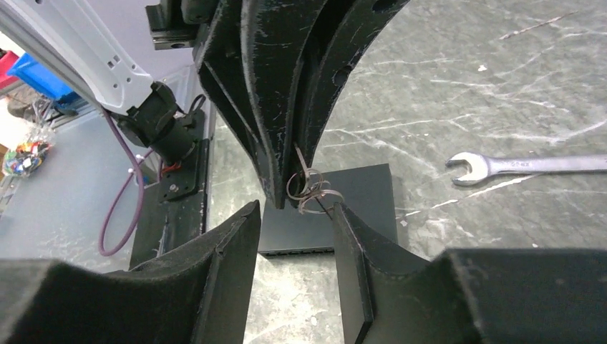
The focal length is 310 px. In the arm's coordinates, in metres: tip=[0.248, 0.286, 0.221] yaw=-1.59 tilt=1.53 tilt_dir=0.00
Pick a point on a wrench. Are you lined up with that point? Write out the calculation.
Wrench: pixel (485, 166)
Where the gripper would land if lowered straight down: (372, 311)
Offset right in the image: about 0.145 m
Offset up in the image: about 0.138 m
Image right, in the arm's axes = (cos(yaw), sin(yaw)) = (cos(-1.59), sin(-1.59)) = (-0.019, -1.000)
Image up, in the arm's axes = (-sin(yaw), cos(yaw)) = (1.000, -0.019)
Move = offset right * image right + offset up * image up = 0.145 * (-0.019, -1.000) + 0.138 * (1.000, -0.019) = (0.135, -0.148) m
Goal = tip + move = (0.248, 0.286) + (0.135, -0.148) = (0.383, 0.138) m
Distance to move = sqrt(0.135^2 + (-0.148)^2) = 0.200 m
Lined up (within 0.02 m)? 0.200 >= 0.02, so no
